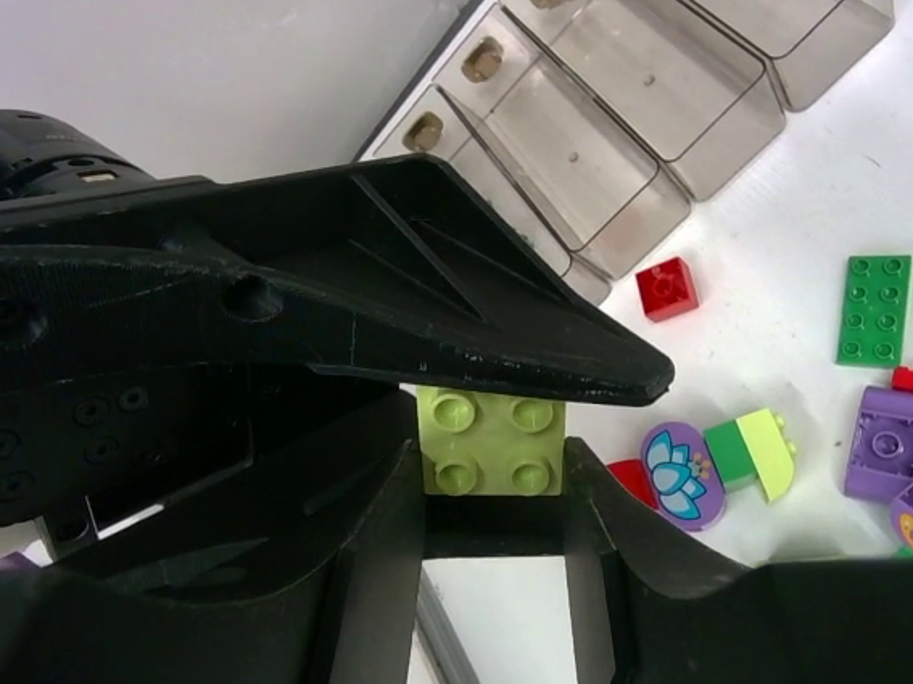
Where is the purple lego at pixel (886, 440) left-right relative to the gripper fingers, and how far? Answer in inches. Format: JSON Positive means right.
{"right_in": 7.7}
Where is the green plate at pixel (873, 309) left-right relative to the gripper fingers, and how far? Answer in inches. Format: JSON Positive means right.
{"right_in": 8.0}
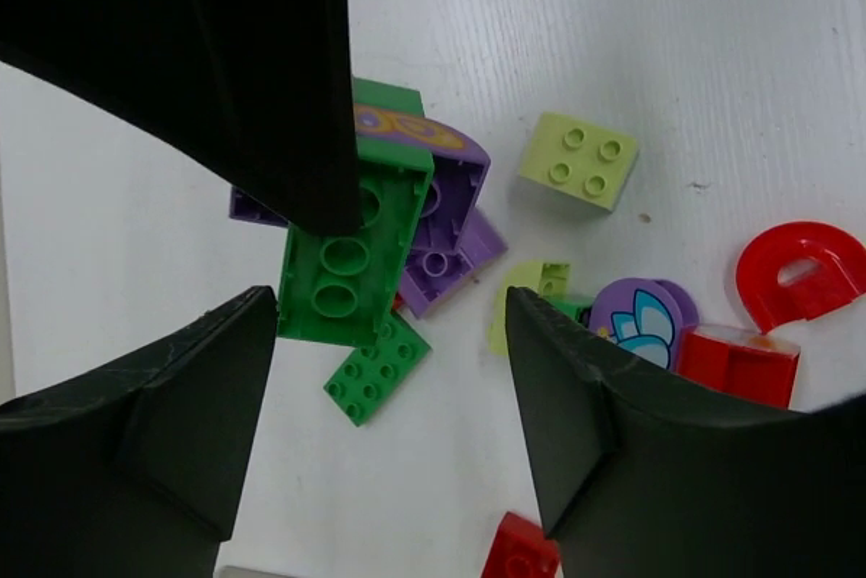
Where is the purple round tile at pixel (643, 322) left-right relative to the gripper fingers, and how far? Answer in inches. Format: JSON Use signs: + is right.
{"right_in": 4.1}
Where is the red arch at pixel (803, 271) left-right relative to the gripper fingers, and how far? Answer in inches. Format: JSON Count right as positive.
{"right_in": 6.7}
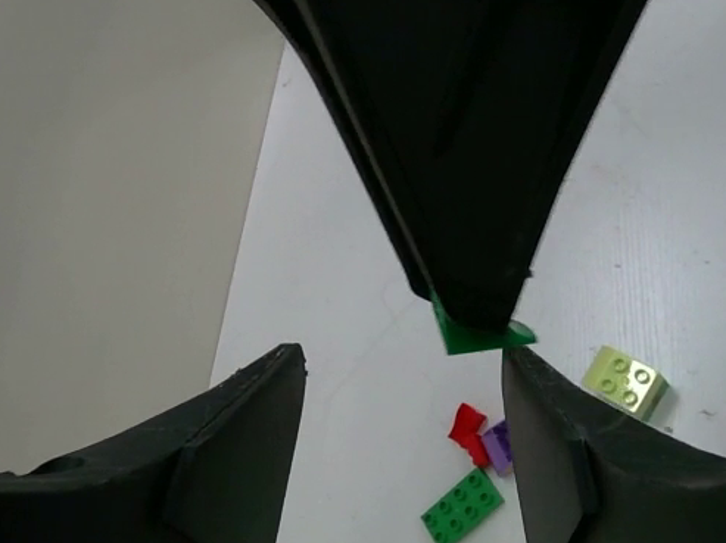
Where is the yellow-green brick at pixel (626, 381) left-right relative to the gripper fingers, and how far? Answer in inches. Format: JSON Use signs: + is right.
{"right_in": 5.6}
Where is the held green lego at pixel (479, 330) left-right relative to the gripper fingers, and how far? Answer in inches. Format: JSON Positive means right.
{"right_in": 0.7}
